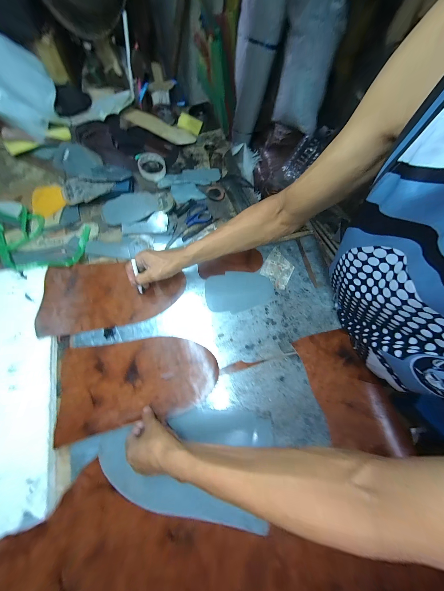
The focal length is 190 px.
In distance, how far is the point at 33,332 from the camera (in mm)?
408

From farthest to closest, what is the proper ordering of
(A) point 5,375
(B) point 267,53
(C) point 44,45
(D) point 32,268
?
(B) point 267,53
(C) point 44,45
(D) point 32,268
(A) point 5,375

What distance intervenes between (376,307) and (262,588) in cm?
47.6

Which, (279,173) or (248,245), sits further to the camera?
(279,173)

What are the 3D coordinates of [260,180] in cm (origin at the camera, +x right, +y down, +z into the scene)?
(34.0, -101.2, 167.8)

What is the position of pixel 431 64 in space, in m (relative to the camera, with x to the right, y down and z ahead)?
(0.168, -0.185, 0.152)

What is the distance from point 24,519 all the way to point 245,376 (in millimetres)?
433

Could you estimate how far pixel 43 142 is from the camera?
62.0 centimetres

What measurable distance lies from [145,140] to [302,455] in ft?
2.979

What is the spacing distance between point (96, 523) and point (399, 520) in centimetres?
44.6

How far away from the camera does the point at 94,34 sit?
1.949ft

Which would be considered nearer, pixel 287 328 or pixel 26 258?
pixel 287 328

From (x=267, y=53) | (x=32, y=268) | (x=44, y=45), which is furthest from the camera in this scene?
(x=267, y=53)

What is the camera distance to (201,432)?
1.178ft

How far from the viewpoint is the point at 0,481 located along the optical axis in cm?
32.9

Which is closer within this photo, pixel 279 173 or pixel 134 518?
pixel 134 518

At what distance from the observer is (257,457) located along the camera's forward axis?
0.237m

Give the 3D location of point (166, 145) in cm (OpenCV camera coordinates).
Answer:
(-19.5, -53.1, 67.4)

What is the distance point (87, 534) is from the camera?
31.7cm

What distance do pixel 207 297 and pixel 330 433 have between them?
371mm

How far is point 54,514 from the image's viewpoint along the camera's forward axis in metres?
0.326

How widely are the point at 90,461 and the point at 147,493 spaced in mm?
123

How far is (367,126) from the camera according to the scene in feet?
0.668
